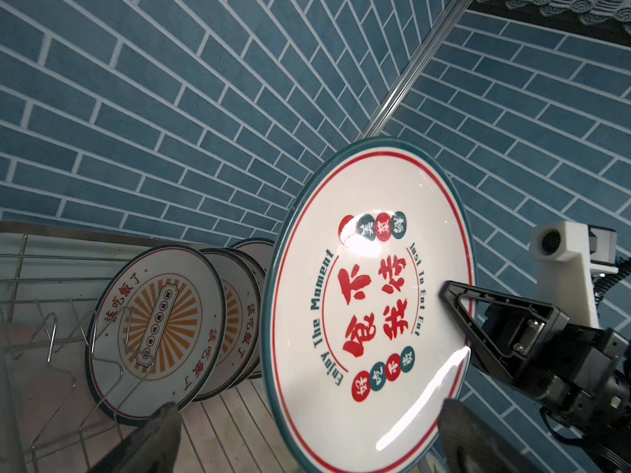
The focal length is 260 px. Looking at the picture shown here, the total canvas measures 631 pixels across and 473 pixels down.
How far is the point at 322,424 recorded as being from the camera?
0.382 feet

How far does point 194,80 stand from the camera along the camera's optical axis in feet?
1.49

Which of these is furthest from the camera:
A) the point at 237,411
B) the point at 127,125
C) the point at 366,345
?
the point at 127,125

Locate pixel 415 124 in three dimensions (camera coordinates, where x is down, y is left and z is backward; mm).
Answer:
(-281, -272, -754)

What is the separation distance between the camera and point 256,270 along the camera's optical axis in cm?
35.6

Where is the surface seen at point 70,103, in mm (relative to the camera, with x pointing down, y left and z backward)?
(-171, 340, -374)

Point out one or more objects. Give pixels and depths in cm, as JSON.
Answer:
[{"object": "sunburst plate", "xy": [157, 327], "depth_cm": 29.4}]

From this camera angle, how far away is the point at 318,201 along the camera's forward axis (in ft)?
0.40

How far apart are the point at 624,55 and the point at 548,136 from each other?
164mm

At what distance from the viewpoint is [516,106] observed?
63.7cm

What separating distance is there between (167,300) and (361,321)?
0.26m

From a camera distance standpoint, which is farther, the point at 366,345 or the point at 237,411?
the point at 237,411

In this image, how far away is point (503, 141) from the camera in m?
0.64

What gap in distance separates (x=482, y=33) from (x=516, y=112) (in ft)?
0.72

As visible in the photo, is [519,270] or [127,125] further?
[519,270]

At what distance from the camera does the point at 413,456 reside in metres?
0.16

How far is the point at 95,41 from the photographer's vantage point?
0.36 metres
